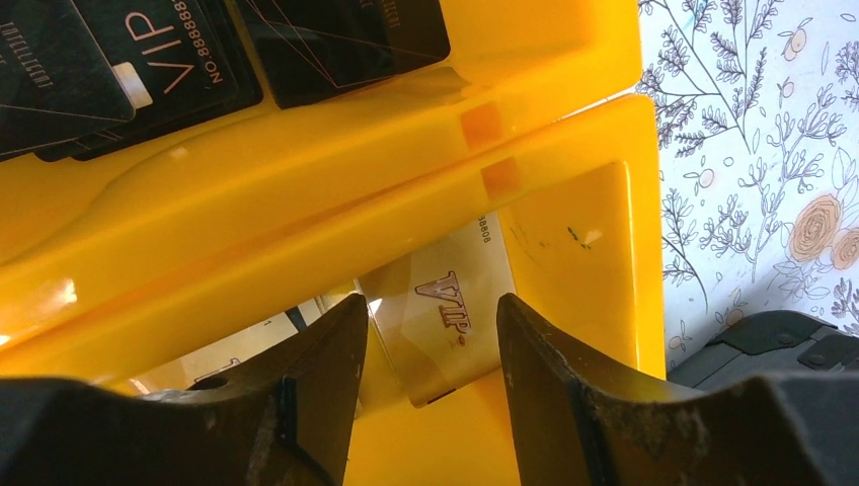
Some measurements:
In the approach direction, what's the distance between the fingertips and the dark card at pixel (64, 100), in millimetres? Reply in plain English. Roughly 18 millimeters ahead of the tips.
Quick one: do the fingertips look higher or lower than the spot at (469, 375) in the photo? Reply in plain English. The fingertips are higher in the photo.
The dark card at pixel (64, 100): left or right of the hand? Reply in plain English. I'd say left.
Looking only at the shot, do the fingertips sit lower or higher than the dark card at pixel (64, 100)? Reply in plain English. The fingertips are lower in the shot.
